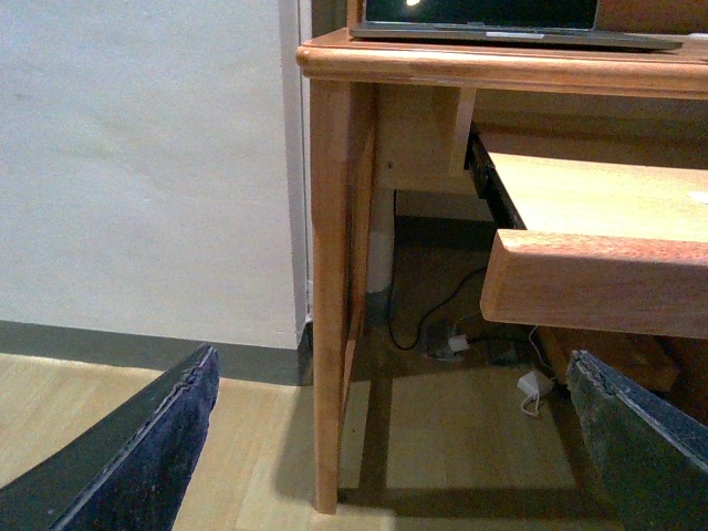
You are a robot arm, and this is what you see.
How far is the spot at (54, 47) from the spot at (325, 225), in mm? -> Approx. 552 millimeters
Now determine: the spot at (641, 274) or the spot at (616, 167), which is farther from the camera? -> The spot at (616, 167)
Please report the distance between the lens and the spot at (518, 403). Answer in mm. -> Approx. 1005 millimeters
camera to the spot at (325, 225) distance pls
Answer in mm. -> Approx. 470 millimeters
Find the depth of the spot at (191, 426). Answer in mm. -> Approx. 86 millimeters
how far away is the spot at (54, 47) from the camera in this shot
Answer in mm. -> Approx. 666 millimeters
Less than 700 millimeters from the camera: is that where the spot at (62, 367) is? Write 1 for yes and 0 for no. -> 0
